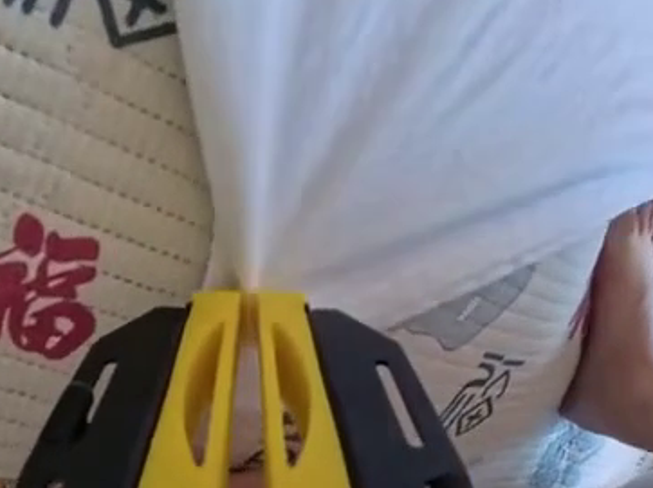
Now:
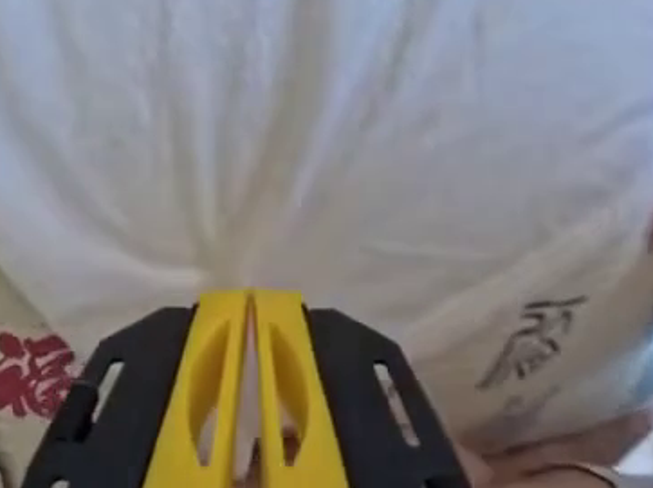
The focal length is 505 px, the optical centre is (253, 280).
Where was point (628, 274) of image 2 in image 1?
[556, 351]
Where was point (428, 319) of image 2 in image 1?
[415, 337]
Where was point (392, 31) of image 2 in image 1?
[468, 55]
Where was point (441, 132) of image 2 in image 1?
[474, 154]
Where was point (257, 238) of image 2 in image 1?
[321, 193]
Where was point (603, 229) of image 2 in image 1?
[550, 296]
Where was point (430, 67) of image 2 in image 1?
[482, 96]
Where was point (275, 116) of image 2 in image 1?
[375, 84]
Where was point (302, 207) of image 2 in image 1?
[365, 177]
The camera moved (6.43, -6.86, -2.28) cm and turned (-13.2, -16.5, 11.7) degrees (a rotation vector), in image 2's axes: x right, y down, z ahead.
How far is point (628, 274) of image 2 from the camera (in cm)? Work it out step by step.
Match in image 1: (556, 351)
Lens distortion: too large to triangulate
Depth ≈ 28.6 cm
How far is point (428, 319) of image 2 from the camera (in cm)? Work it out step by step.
Match in image 1: (415, 337)
Lens distortion: too large to triangulate
Depth ≈ 23.9 cm
